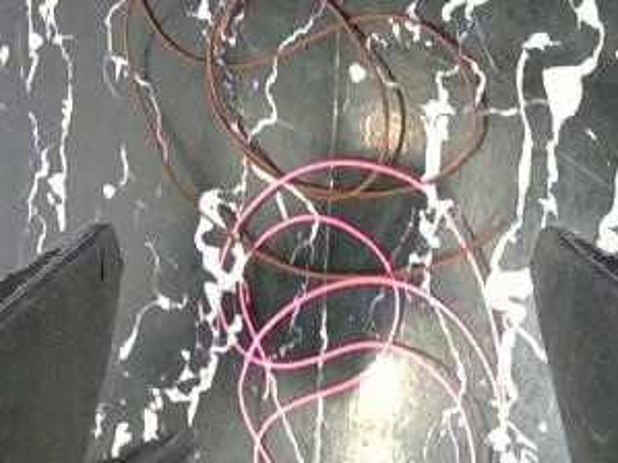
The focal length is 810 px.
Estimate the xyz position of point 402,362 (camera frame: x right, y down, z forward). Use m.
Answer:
(0.037, 0.052, 0.330)

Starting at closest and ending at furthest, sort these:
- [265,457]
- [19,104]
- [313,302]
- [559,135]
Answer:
[559,135] < [313,302] < [265,457] < [19,104]

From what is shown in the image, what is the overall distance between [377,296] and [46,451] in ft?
0.73

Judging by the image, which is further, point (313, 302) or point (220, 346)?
point (220, 346)

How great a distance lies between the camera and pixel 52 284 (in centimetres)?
11.6

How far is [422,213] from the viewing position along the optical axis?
31.5 centimetres

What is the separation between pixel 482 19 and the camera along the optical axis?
29.1cm

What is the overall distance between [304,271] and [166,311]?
0.246 ft

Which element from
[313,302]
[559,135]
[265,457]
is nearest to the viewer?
[559,135]

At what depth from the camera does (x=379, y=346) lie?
13.08 inches

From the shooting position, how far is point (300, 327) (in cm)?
34.8

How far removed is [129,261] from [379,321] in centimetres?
12.5

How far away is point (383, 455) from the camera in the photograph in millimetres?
341

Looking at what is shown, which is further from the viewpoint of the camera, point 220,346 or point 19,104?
point 19,104

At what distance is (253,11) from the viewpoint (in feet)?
1.09

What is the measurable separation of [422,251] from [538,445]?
8.4 centimetres

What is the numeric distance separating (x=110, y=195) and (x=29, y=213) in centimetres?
5.2

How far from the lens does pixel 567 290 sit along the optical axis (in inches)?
5.06

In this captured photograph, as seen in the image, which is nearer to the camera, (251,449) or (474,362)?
(474,362)

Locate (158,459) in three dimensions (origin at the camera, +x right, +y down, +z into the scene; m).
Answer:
(-0.050, 0.076, 0.283)

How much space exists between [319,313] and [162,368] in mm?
88

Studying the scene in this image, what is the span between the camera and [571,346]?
12.7 centimetres

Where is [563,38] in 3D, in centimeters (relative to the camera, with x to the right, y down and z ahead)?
(9.1, -6.9, 28.0)
